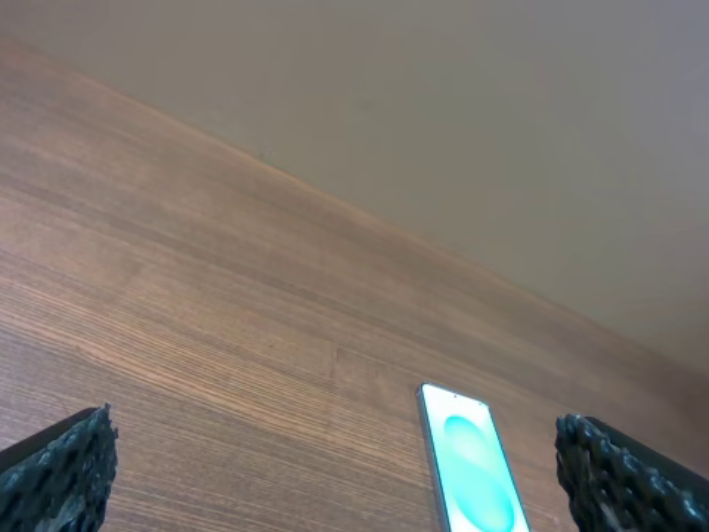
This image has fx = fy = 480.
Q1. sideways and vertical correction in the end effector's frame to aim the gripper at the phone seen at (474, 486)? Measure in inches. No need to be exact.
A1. Right by 4 inches and down by 8 inches

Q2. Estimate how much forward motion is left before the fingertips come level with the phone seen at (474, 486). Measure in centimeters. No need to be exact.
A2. 16 centimeters

